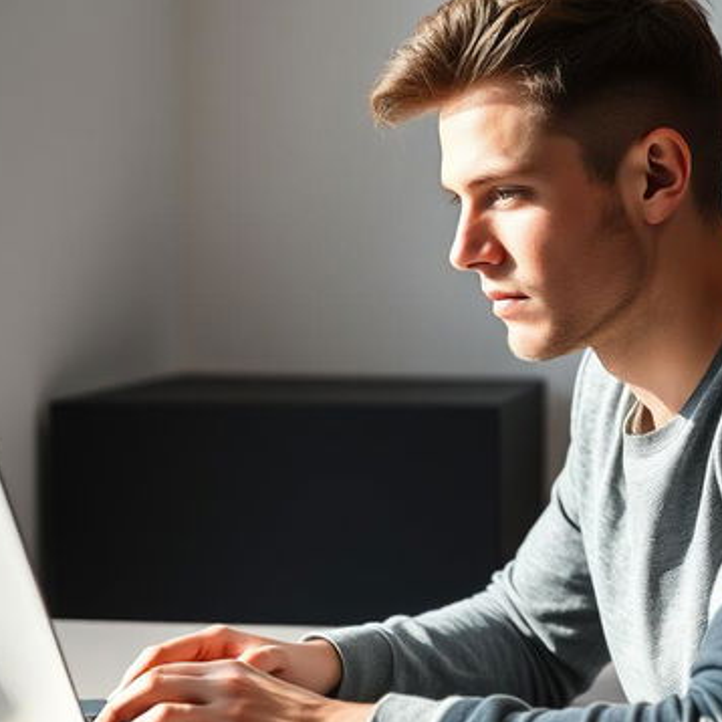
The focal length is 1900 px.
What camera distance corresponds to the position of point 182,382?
9.66 feet

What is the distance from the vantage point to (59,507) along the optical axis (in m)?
2.55

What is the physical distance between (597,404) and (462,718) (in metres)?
0.42

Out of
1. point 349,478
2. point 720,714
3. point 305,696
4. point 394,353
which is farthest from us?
point 394,353

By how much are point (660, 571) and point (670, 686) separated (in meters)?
0.09

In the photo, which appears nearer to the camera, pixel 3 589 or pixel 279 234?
pixel 3 589

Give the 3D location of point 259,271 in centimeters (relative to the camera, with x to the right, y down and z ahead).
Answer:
(-17, -15, 310)

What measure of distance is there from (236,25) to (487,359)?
67 cm

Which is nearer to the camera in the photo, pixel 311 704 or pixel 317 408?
pixel 311 704

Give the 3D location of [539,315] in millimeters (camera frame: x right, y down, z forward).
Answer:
(127, -32, 1357)

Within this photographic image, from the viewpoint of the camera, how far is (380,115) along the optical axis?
4.82 ft

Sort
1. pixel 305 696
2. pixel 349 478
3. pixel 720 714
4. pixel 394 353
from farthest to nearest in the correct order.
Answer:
pixel 394 353 > pixel 349 478 > pixel 305 696 > pixel 720 714

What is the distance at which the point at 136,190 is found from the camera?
2.88 meters

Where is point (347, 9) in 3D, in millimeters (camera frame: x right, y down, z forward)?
(-21, -558, 3034)

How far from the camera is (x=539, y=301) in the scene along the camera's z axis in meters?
1.35

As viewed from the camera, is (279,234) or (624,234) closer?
(624,234)

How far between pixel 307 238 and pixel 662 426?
1.76 meters

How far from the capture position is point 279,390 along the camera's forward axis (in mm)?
2789

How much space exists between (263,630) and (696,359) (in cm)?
55

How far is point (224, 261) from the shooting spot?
10.2ft

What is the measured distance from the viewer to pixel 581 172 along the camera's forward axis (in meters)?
1.34

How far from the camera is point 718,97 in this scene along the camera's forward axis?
1.42 meters

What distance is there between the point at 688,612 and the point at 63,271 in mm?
1457
